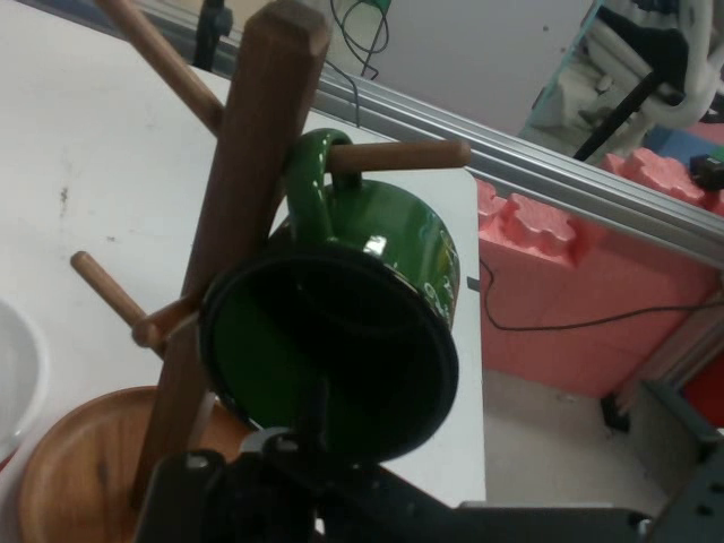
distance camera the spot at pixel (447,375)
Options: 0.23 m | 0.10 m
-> 0.23 m
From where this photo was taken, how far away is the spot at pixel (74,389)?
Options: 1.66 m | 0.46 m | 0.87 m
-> 0.46 m
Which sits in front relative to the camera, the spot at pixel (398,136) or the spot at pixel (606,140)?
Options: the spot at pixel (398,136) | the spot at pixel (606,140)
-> the spot at pixel (398,136)
